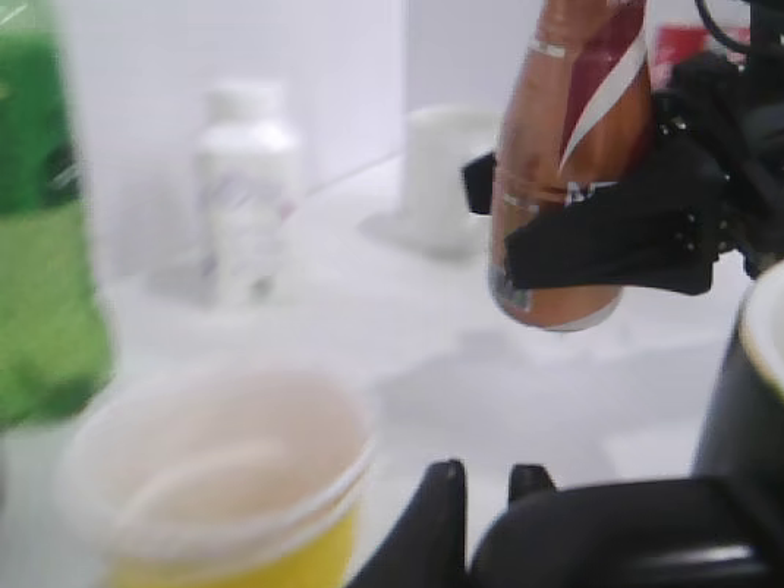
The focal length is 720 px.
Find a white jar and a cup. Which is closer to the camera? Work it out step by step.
White jar: at (249, 148), depth ≈ 39.1 cm
Cup: at (434, 225), depth ≈ 50.7 cm
Comparison: 39.1 < 50.7
Closer to the camera: white jar
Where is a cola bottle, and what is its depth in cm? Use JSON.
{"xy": [578, 129], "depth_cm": 22.8}
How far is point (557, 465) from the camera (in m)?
0.303
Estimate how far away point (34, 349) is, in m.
0.304
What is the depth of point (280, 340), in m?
0.394
